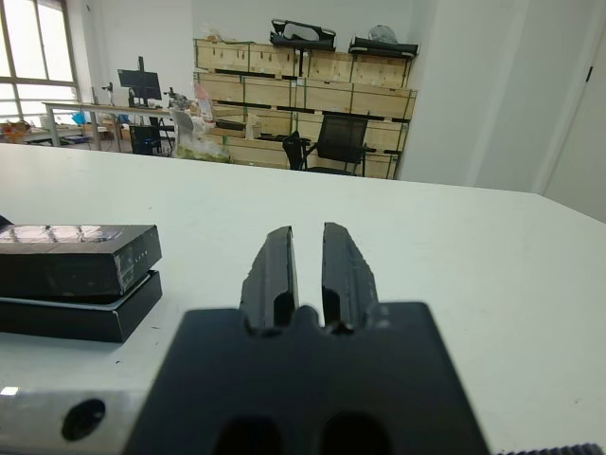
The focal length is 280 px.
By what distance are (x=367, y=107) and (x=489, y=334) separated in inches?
104.47

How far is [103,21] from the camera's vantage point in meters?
3.19

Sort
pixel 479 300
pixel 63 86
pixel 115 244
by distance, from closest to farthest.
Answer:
pixel 115 244 < pixel 479 300 < pixel 63 86

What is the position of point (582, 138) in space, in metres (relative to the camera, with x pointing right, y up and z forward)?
(1.895, 0.733, 1.921)

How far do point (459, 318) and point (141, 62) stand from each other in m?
4.22

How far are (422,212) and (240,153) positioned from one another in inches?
98.96

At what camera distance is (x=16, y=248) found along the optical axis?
14.8 centimetres

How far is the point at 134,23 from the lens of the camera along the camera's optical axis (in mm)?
3125

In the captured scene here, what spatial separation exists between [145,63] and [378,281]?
421.0cm

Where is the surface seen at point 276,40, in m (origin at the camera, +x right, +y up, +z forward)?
(-0.317, 1.740, 2.401)

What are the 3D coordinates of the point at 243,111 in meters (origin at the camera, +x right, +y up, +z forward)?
(-0.668, 1.274, 2.714)

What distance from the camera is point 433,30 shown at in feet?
6.70

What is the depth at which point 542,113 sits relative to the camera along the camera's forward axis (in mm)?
2056

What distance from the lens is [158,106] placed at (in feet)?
10.71

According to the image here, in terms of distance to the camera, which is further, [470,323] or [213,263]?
[213,263]

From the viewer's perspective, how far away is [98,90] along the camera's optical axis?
3403 mm

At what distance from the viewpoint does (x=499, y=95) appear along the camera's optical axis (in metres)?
2.08

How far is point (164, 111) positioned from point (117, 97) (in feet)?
2.83

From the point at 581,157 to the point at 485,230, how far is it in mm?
2292

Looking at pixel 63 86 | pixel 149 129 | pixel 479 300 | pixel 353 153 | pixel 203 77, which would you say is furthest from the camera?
pixel 63 86

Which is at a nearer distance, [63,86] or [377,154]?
[377,154]

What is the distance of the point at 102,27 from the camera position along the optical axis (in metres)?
3.22
